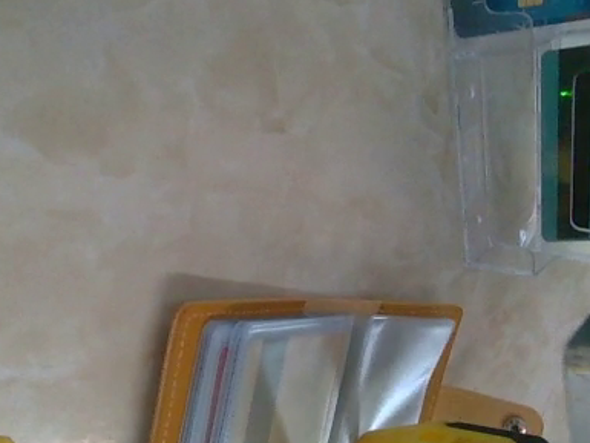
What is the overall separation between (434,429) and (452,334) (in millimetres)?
50

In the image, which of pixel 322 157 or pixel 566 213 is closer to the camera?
pixel 322 157

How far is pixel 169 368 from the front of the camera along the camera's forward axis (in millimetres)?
166

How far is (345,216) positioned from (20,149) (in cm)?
12.0

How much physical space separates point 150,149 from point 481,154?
173 millimetres

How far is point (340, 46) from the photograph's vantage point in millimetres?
203

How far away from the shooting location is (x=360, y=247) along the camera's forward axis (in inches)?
9.07

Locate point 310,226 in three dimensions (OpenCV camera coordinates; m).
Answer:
(0.005, 0.002, 0.207)

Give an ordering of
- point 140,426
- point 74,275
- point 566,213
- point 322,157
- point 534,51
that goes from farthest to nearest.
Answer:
point 566,213, point 534,51, point 322,157, point 140,426, point 74,275

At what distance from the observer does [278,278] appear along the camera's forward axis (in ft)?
0.658

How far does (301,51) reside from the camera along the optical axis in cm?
19.0

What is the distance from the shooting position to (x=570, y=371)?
16.3cm

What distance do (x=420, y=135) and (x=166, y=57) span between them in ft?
0.402

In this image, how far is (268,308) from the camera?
0.194 metres

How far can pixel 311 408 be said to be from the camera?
0.210 meters

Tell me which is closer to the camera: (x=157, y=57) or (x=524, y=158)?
(x=157, y=57)

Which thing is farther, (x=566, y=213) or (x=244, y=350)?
(x=566, y=213)

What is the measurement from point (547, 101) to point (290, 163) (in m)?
0.125

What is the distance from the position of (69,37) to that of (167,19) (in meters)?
0.028

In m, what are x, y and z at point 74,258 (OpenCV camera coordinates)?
(-0.055, 0.009, 0.146)

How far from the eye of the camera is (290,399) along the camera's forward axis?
20.0 cm

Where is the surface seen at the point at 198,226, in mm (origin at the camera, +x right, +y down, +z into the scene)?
(-28, 1, 172)

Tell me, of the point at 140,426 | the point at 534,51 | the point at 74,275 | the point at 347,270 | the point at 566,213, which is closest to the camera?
the point at 74,275
